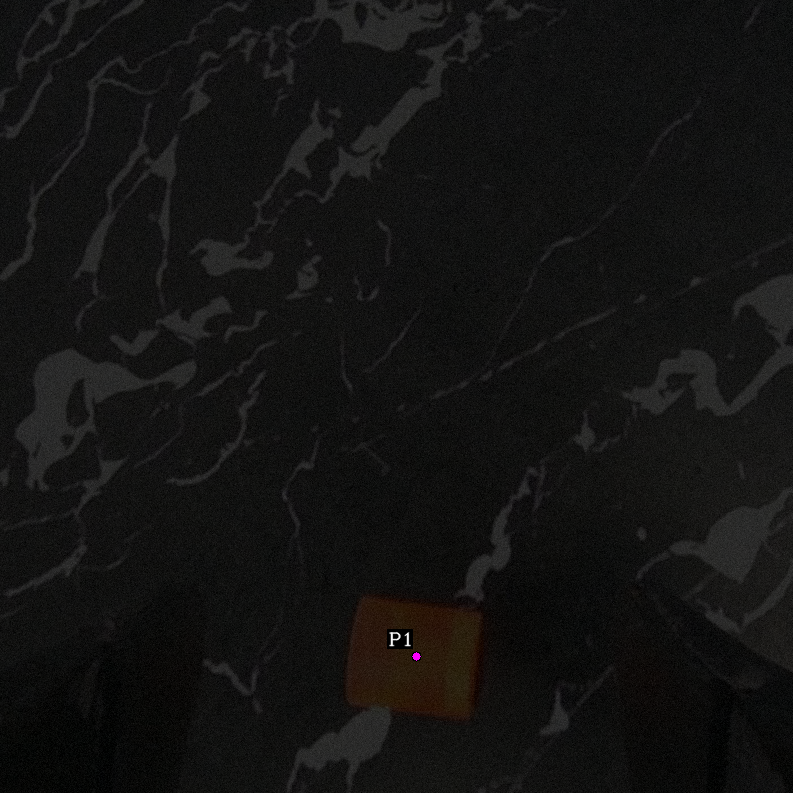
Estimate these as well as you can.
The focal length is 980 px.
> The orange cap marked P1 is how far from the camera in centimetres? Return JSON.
{"result_cm": 23.9}
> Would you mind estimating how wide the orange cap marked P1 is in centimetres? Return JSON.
{"result_cm": 3.4}
